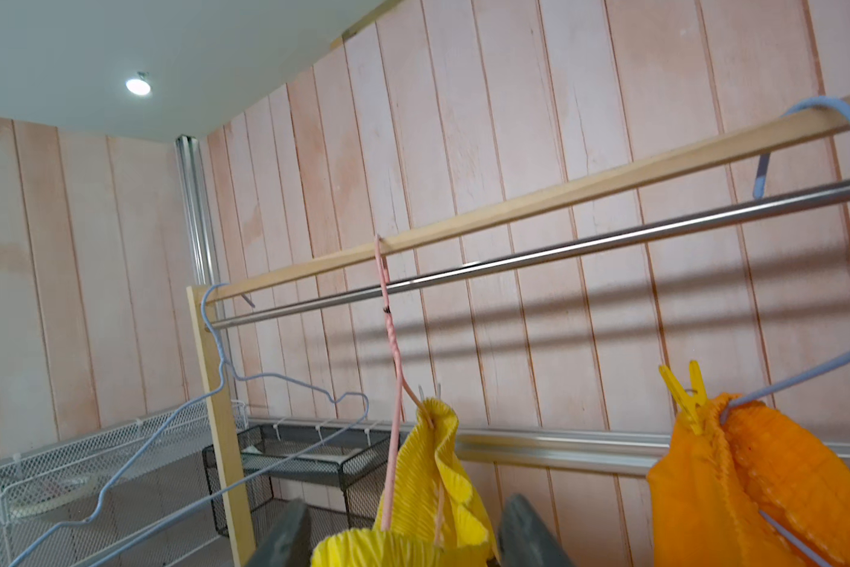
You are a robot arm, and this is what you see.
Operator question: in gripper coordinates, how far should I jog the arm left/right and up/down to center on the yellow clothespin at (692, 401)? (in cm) Right 22.6 cm, down 13.2 cm.
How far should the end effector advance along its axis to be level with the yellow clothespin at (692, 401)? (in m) 0.192 m.
